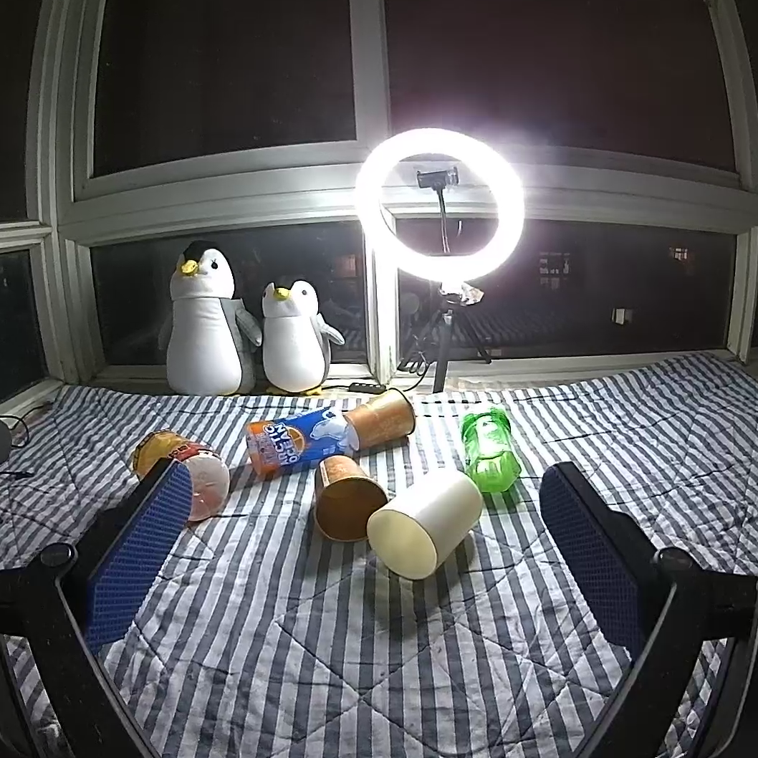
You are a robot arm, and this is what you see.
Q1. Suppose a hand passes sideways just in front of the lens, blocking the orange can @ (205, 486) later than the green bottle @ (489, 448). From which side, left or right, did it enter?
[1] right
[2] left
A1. [1]

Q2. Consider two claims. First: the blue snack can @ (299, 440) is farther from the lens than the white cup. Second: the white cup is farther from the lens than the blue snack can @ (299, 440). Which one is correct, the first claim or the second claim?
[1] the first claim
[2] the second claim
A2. [1]

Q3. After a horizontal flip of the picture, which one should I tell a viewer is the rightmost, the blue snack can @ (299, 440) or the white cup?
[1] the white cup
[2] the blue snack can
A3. [2]

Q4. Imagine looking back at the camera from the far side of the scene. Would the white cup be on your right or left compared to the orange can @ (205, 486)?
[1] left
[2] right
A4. [1]

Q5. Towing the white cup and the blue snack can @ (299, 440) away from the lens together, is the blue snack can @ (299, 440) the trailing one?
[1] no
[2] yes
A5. [1]

